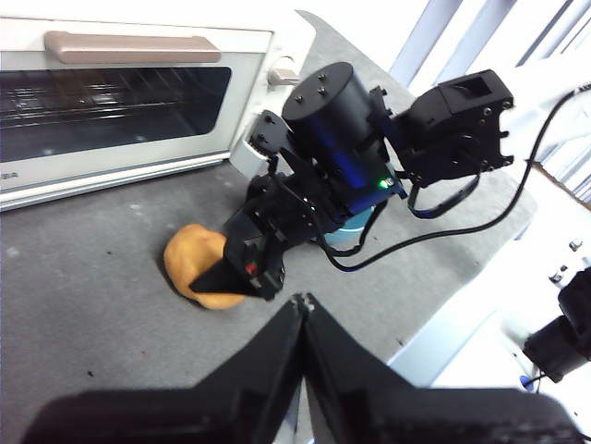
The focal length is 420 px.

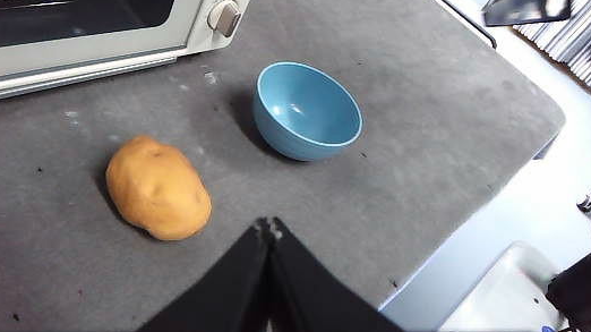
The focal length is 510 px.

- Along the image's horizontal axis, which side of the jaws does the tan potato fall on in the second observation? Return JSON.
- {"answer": "left"}
